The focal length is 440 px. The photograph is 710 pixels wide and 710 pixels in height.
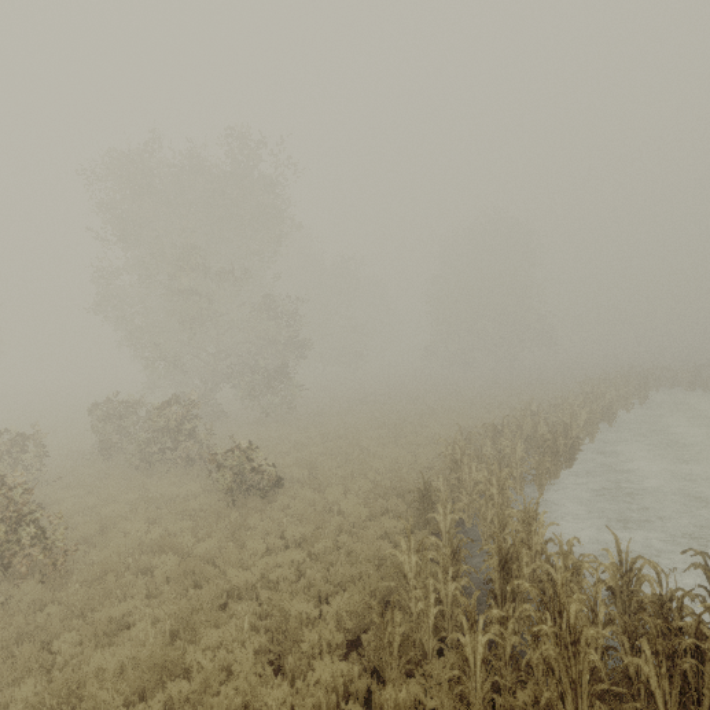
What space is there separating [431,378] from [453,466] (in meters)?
31.6

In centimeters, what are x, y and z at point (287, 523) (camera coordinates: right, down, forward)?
(-182, 449, 1194)

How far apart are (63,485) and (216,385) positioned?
1048 centimetres

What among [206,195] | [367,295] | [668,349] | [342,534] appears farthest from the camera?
[668,349]

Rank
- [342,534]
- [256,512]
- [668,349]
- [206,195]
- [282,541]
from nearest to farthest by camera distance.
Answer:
[282,541] < [342,534] < [256,512] < [206,195] < [668,349]

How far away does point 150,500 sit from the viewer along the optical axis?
13473 millimetres

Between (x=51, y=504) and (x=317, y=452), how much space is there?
9.41 metres

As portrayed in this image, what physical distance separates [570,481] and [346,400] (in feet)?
64.5

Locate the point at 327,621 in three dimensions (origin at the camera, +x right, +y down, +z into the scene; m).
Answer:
(-0.47, 4.42, 7.52)

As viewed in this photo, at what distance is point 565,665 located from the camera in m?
5.33

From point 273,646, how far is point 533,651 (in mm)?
4132

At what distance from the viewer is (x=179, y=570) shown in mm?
9197

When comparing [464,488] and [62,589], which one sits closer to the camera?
[62,589]

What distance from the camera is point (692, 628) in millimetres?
5469

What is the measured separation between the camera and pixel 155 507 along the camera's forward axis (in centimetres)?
1373

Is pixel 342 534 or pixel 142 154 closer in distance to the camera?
pixel 342 534

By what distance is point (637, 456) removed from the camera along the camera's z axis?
18005 mm

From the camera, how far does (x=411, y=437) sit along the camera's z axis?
1966 centimetres

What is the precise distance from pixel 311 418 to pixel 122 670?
20037 millimetres

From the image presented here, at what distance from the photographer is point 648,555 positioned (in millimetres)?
10470

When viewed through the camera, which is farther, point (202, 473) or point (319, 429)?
point (319, 429)

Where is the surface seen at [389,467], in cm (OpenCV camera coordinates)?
(122, 405, 1618)
